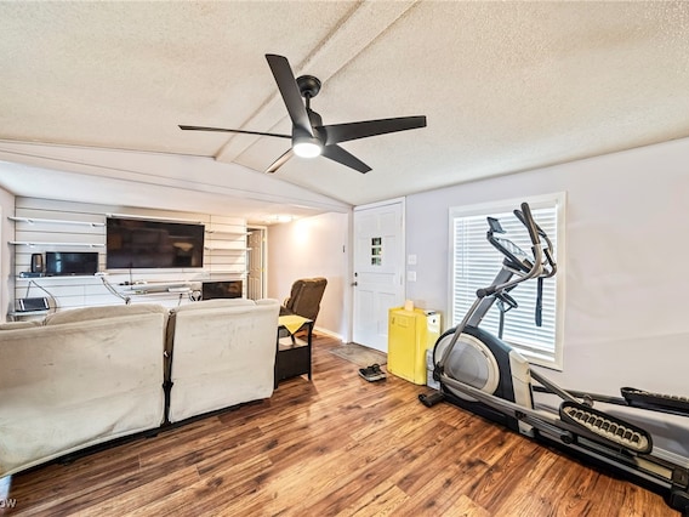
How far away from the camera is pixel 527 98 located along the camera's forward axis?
183cm

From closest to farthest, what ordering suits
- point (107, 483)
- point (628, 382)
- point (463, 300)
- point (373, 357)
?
point (107, 483)
point (628, 382)
point (463, 300)
point (373, 357)

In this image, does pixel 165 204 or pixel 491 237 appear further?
pixel 165 204

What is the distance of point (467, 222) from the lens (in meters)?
3.29

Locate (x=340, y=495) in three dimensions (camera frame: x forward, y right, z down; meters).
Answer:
(1.69, -0.03, 1.38)

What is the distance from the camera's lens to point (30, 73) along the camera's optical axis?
158cm

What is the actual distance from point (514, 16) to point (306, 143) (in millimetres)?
1094

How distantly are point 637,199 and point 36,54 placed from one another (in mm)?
3857

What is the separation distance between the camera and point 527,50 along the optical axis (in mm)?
1464

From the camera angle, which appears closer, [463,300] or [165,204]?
[463,300]

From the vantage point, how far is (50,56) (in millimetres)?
1475

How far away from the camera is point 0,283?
341cm

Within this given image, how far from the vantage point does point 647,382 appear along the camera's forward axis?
2.15m

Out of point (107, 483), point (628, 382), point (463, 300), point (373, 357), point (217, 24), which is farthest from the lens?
point (373, 357)

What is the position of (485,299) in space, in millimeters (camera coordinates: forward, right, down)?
(2699, 1292, 372)

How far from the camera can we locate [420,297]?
3764 millimetres

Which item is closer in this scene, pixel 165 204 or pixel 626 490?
pixel 626 490

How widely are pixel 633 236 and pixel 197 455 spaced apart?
3.52 meters

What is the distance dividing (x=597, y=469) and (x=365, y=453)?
1536mm

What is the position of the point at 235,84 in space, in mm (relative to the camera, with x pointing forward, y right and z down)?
(1864, -710, -1132)

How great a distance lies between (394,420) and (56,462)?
241 cm

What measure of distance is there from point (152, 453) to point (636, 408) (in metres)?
3.40

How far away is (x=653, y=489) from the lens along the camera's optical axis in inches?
71.3
